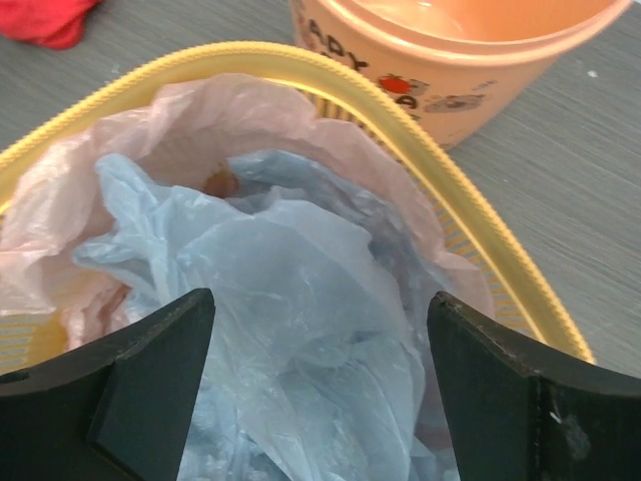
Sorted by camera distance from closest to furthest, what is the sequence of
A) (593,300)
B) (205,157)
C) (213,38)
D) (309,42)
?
(205,157) → (309,42) → (593,300) → (213,38)

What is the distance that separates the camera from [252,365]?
0.198 m

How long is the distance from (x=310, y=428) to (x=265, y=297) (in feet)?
0.225

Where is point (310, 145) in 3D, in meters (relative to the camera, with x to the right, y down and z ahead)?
(-0.004, -0.043, 0.196)

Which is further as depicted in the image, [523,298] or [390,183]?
[390,183]

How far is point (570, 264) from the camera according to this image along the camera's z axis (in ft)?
1.493

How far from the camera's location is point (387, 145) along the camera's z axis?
17.8 centimetres

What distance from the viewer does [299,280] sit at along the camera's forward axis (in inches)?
7.22

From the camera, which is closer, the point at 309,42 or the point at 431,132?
the point at 309,42

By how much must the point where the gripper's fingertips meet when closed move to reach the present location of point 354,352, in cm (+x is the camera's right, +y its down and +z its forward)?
(1.6, 3.0, 4.5)

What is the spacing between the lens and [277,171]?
0.220 metres

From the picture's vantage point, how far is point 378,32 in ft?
0.768

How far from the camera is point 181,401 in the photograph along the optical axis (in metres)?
0.119

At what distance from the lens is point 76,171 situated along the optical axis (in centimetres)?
16.7

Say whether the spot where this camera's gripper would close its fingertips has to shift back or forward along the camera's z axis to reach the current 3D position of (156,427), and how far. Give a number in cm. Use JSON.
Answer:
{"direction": "back", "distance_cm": 4.8}

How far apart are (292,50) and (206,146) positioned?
64 mm

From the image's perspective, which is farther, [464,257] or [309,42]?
[309,42]

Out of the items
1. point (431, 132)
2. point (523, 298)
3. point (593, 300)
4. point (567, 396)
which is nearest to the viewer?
point (567, 396)

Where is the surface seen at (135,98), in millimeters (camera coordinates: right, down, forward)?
(-70, -54, 165)

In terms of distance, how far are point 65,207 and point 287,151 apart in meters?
0.097

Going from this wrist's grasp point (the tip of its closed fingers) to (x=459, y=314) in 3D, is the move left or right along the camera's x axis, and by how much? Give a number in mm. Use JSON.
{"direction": "right", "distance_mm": 39}

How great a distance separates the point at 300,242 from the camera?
17.9 centimetres

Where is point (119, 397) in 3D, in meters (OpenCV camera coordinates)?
(-0.039, 0.030, 0.083)

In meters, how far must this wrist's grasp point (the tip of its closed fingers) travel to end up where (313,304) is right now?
0.038

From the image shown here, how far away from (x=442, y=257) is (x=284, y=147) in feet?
0.290

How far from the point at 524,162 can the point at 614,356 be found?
0.224 m

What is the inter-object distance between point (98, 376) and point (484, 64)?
234 millimetres
